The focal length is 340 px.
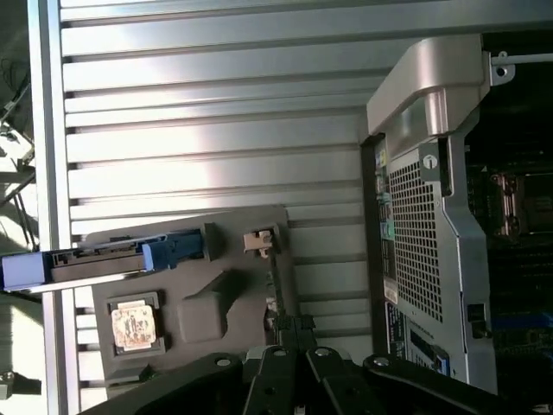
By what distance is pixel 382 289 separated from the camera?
13.66 inches

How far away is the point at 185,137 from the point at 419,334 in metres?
0.308

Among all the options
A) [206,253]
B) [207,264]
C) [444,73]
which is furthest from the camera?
[207,264]

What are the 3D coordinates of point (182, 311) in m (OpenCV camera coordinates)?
(-0.061, 0.066, 0.223)

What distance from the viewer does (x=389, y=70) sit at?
0.364 metres

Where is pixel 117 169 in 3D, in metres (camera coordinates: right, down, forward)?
(-0.173, -0.047, 0.372)

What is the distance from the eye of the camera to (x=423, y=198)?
0.788 ft

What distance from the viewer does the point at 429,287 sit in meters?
0.239

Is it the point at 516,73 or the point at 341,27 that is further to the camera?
the point at 341,27

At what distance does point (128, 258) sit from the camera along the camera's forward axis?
214 mm

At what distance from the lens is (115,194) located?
37.2 cm

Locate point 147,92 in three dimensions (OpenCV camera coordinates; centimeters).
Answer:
(-14.2, -13.1, 37.4)

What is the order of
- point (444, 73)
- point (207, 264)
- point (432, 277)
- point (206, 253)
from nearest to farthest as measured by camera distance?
point (444, 73)
point (432, 277)
point (206, 253)
point (207, 264)

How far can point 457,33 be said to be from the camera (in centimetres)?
36.0

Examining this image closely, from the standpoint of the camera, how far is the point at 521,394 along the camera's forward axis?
338 millimetres

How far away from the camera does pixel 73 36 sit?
1.238 feet

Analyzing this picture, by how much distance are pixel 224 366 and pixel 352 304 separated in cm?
29.0

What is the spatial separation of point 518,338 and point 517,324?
1.7 centimetres

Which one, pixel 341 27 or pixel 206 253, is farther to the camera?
pixel 341 27

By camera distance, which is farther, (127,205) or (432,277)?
(127,205)

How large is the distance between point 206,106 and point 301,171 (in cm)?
12.7

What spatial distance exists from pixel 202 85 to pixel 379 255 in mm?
263

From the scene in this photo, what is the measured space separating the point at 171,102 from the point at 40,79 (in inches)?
5.89
